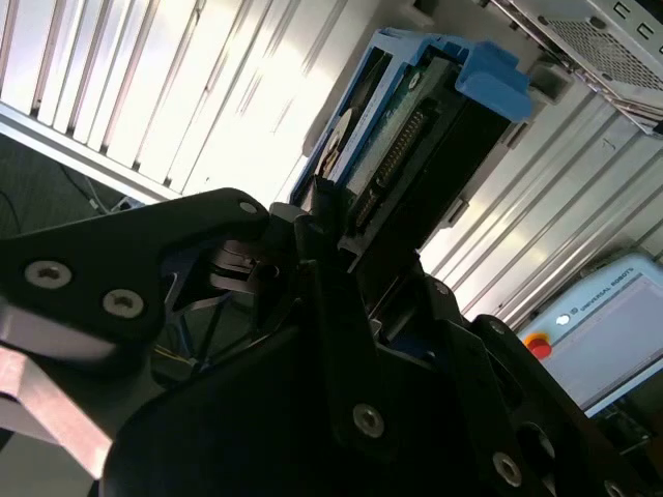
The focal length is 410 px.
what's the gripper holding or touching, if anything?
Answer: looks like a black and blue computer part
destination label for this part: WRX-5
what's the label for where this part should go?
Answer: the part should go to WRX-5.
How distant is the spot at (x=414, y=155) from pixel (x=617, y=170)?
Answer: 498 millimeters
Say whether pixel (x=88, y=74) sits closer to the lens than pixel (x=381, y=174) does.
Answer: No
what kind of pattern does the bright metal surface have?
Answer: it has straight parallel grooves running across it.
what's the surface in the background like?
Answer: a shiny, grooved metal tabletop
